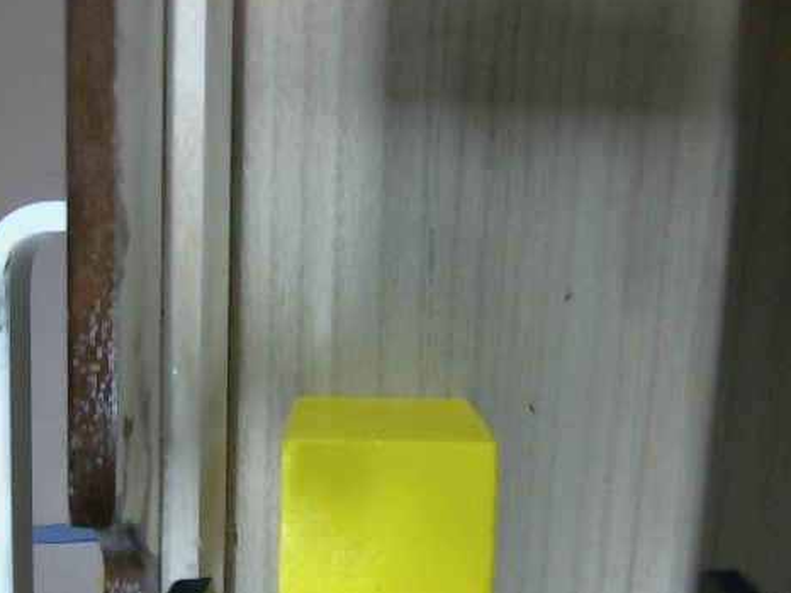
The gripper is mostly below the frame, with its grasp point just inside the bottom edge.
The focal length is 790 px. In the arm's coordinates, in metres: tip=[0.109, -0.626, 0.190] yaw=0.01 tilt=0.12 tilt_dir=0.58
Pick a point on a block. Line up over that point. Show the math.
Block: at (387, 480)
Where the gripper would land: (441, 568)
Gap right in the picture: about -0.011 m
Gap up in the picture: about 0.020 m
Picture right, in the arm's axes = (cos(yaw), sin(yaw)) = (cos(0.01), sin(0.01)) = (1.000, 0.010)
Picture up, in the arm's axes = (-sin(yaw), cos(yaw)) = (-0.010, 1.000)
Move = gap right * picture right + gap up * picture up = -0.011 * (1.000, 0.010) + 0.020 * (-0.010, 1.000) = (-0.011, 0.020) m
New position = tip + move = (0.109, -0.626) + (-0.011, 0.020) = (0.098, -0.606) m
Length of the move = sqrt((-0.011)^2 + 0.020^2) = 0.023 m
Lined up before moving (within 0.02 m)? 0.023 >= 0.02, so no
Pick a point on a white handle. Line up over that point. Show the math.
White handle: at (14, 242)
Where the gripper would land: (441, 568)
Gap right in the picture: about -0.093 m
Gap up in the picture: about 0.074 m
Picture right, in the arm's axes = (cos(yaw), sin(yaw)) = (cos(0.01), sin(0.01)) = (1.000, 0.010)
Picture up, in the arm's axes = (-sin(yaw), cos(yaw)) = (-0.010, 1.000)
Move = gap right * picture right + gap up * picture up = -0.093 * (1.000, 0.010) + 0.074 * (-0.010, 1.000) = (-0.094, 0.073) m
New position = tip + move = (0.109, -0.626) + (-0.094, 0.073) = (0.015, -0.553) m
Length of the move = sqrt((-0.094)^2 + 0.073^2) = 0.119 m
Lined up before moving (within 0.02 m)? 0.119 >= 0.02, so no
